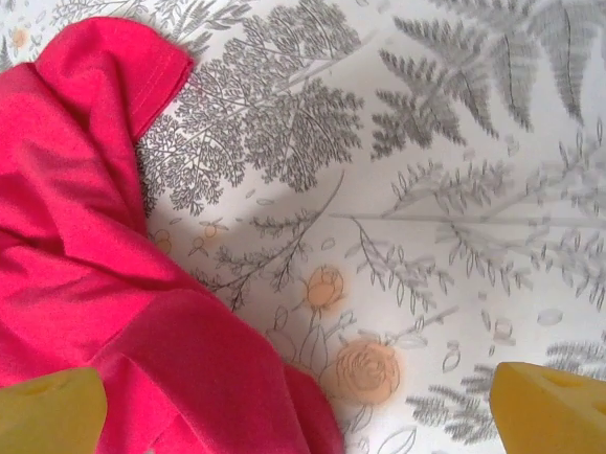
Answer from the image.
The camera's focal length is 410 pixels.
Q: how far apart point 326,199 and point 81,330
A) 9 in
B) 5 in
A: B
Q: What is the distance between the camera and point 334,7?
A) 8 in
B) 4 in
A: A
Q: Point 497,38 from point 248,452, distance?
A) 2 in
B) 8 in
C) 3 in
D) 5 in
A: B
Q: Give me the direct distance from point 334,7 to point 316,341.
A) 7 in
B) 10 in
C) 15 in
A: A
Q: Less than 6 in from the camera: is that where point 316,341 is?
A) No
B) Yes
A: A
Q: I need to know: is point 248,452 over 6.9 in from the camera?
A) No
B) Yes
A: A
Q: Would you say point 497,38 lies more than 3.5 in from where the camera is?
A) Yes
B) No
A: A
